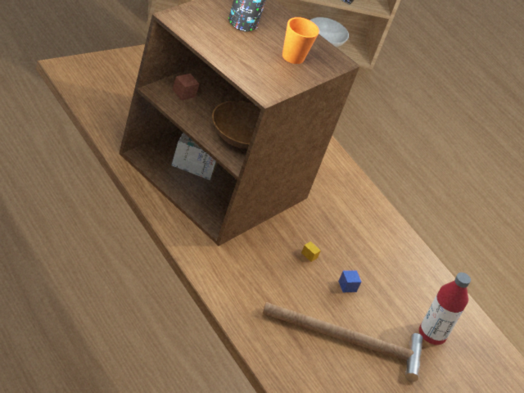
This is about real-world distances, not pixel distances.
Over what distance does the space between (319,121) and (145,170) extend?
1.364 feet

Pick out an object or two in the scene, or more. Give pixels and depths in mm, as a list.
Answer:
- bottle (445, 310): 2325 mm
- block (350, 281): 2416 mm

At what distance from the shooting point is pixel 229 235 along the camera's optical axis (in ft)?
8.01

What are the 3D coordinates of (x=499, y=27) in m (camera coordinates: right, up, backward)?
(1.037, 0.740, -4.990)

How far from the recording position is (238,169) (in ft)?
7.64

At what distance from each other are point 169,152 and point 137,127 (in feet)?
0.35

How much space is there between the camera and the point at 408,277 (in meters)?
2.52

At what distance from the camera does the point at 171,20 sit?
91.20 inches

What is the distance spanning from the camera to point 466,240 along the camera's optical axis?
12.748ft

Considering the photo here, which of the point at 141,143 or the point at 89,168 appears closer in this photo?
the point at 141,143

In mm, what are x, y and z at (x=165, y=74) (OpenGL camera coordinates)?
(-209, 264, -2479)

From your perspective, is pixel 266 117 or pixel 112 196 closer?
pixel 266 117

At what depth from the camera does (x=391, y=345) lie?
232.2 cm

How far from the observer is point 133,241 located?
3.47 meters

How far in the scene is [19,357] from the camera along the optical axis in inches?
120.00

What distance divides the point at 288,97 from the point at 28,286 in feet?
4.30

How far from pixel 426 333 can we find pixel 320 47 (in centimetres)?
63.9

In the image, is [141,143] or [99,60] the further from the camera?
[99,60]
